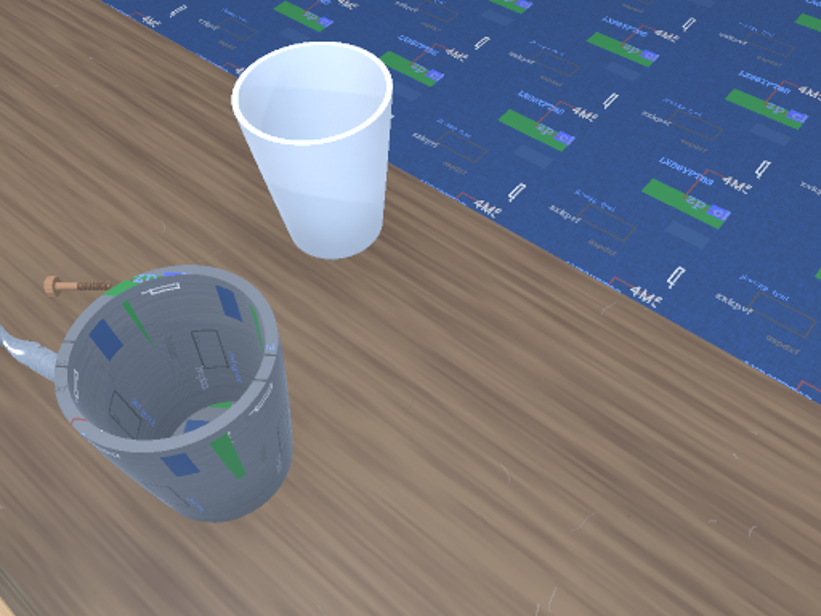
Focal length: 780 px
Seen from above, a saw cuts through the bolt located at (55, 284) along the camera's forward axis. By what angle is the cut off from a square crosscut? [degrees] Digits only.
2
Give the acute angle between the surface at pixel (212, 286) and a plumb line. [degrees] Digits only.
4
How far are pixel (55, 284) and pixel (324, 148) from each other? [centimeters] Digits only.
15.5
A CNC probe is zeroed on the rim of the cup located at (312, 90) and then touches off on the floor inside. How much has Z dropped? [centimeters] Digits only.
8.0
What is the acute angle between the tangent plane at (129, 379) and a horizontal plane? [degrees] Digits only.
84
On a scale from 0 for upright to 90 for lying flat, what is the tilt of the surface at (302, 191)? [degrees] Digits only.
7
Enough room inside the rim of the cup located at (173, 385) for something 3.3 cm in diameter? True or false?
true
